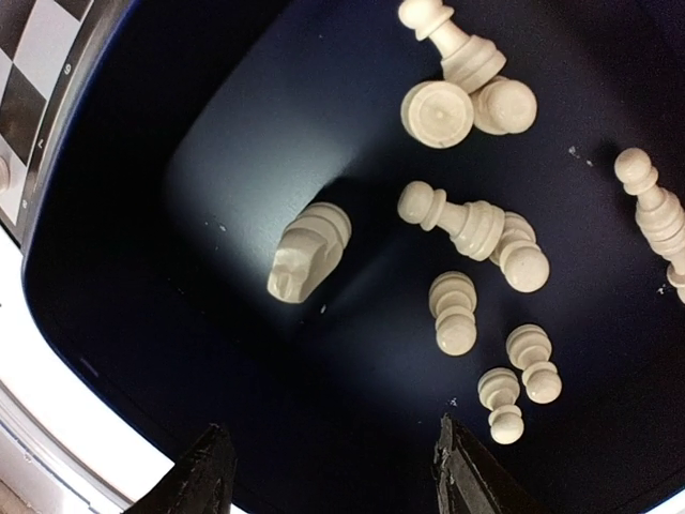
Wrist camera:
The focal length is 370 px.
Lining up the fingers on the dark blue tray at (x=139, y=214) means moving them 7.0 centimeters left and 4.8 centimeters up.
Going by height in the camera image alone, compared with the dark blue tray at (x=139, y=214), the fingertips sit lower.
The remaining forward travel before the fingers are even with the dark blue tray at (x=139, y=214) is 5.6 centimeters.
